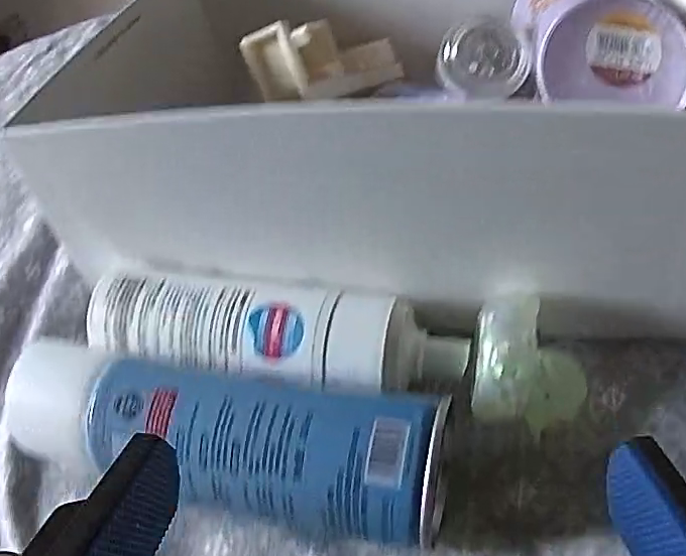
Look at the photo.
The cream tape dispenser @ (310, 61) or the green dotted pacifier @ (520, 373), which one's closer?
The nearer to the camera, of the green dotted pacifier @ (520, 373) and the cream tape dispenser @ (310, 61), is the green dotted pacifier.
Distance, the white pump bottle @ (254, 326) to the green dotted pacifier @ (520, 373)?
The green dotted pacifier @ (520, 373) lies at a distance from the white pump bottle @ (254, 326) of about 97 mm.
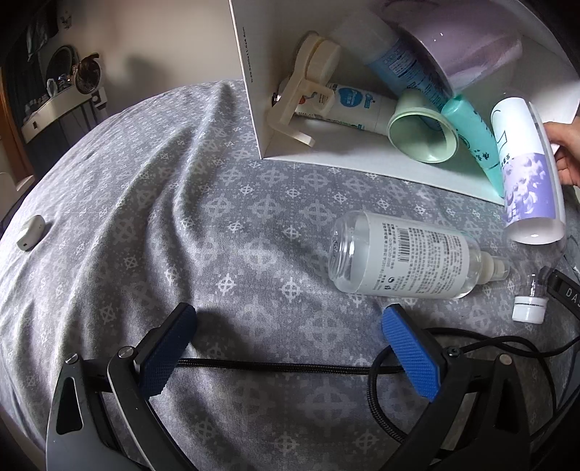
The spot at (212, 73) or the spot at (230, 104), which one's closer?
The nearer to the camera, of the spot at (230, 104) and the spot at (212, 73), is the spot at (230, 104).
Distance, the spot at (230, 104) to the spot at (230, 59)?
The spot at (230, 59) lies at a distance from the spot at (230, 104) of about 967 mm.
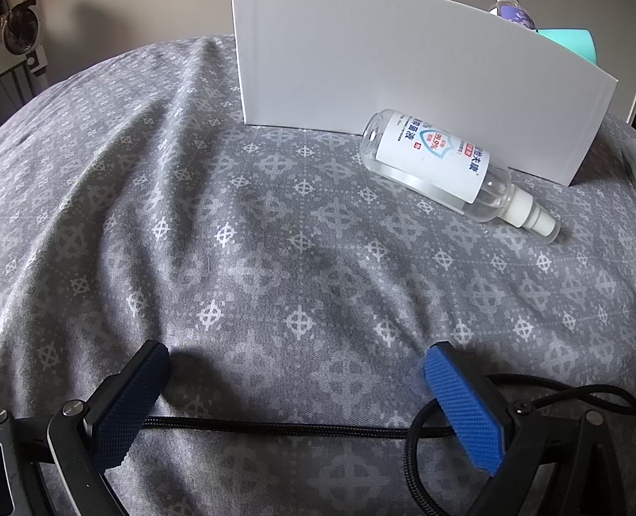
The spot at (444, 124) or the white box @ (398, 74), which one's closer?
The nearer to the camera, of the white box @ (398, 74) and the spot at (444, 124), is the white box @ (398, 74).
Distance, the spot at (444, 124) to the white box @ (398, 74)?
The white box @ (398, 74) lies at a distance from the spot at (444, 124) of about 45 mm.
